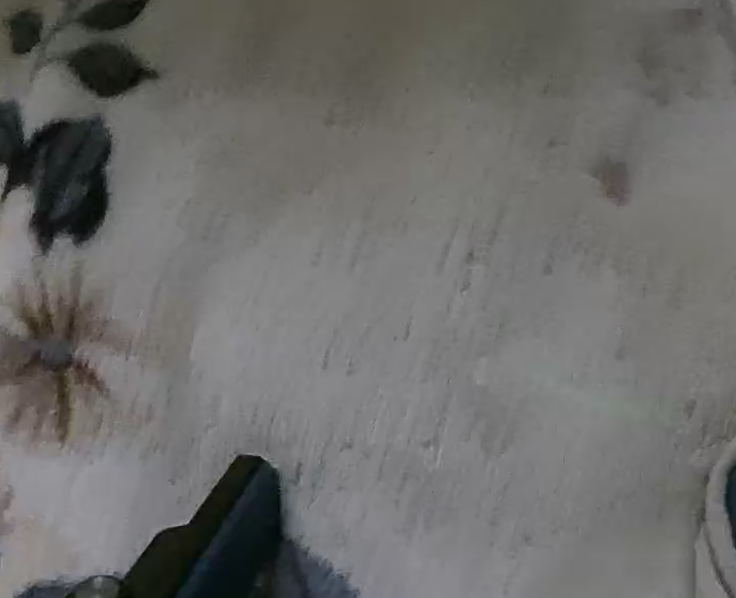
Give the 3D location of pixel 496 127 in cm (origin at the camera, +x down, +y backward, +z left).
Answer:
(-3.0, -10.5, -2.2)

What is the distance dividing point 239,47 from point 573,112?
0.07 metres

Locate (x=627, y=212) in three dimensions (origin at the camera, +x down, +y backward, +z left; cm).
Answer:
(-1.5, -10.0, -4.4)

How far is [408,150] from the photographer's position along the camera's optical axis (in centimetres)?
10.7

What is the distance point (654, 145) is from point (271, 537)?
0.10 meters

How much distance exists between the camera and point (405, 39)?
11.1 cm

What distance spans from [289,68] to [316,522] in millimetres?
82

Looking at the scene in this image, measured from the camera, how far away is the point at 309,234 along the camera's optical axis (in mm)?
109

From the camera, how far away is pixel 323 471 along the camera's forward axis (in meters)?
0.10

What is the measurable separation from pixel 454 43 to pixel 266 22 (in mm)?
39

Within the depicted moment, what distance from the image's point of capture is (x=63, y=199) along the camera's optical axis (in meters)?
0.12

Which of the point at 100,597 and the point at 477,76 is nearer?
the point at 100,597

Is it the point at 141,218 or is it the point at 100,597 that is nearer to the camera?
the point at 100,597

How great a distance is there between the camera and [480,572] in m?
0.10

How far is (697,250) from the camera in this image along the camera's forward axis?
0.10 m

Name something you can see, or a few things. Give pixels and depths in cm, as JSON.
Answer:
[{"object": "floral fleece blanket", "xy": [452, 124], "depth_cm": 10.7}]

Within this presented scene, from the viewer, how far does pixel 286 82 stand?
0.11m
